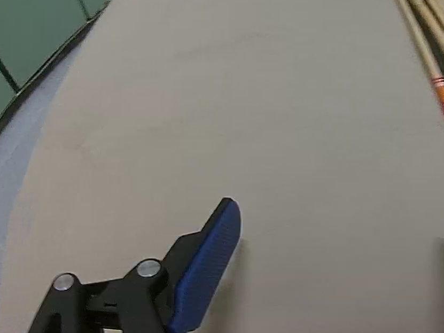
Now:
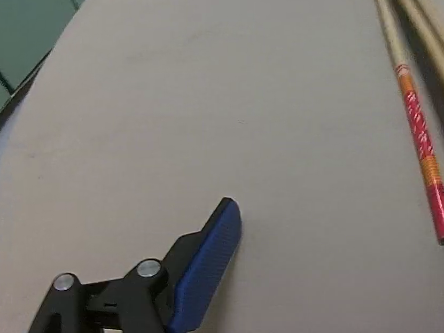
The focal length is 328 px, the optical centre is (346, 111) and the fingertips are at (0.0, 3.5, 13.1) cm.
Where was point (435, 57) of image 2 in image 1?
out of view
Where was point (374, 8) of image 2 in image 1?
[399, 22]
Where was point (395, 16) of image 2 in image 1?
[420, 30]
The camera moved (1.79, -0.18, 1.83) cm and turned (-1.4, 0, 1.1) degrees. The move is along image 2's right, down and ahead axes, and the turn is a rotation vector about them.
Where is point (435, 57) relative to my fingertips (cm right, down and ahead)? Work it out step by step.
In image 1: out of view, so can't triangulate
Estimated depth: about 16.5 cm
Right of the camera: about 4.7 cm
Down from the camera: about -2.8 cm
From the fingertips = (right, down, depth) - fingertips = (4.7, -2.8, 16.5) - (0.0, 3.5, 13.1) = (4.7, -6.3, 3.4) cm
Would the fingertips close on that exact spot? no
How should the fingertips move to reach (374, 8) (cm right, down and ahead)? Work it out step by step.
In image 1: (399, 22)
Lens distortion: small
With the camera's turn undone = (399, 22) rotated by (1.4, 0, -1.1) degrees = (398, 12)
Parallax in x = 398 - 374 = 24 px
Pixels from centre = 398 - 346 = 52 px
Depth = (focal length * move right - pixels from centre * move ahead) / parallax = (328 * 1.79 - 52 * 1.83) / 24 = (587.12 - 95.16) / 24 = 491.96 / 24 = 20.5 cm
Right of the camera: about 1.8 cm
Down from the camera: about -6.7 cm
From the fingertips = (right, down, depth) - fingertips = (1.8, -6.7, 20.5) - (0.0, 3.5, 13.1) = (1.8, -10.2, 7.4) cm
Would the fingertips close on that exact spot? no
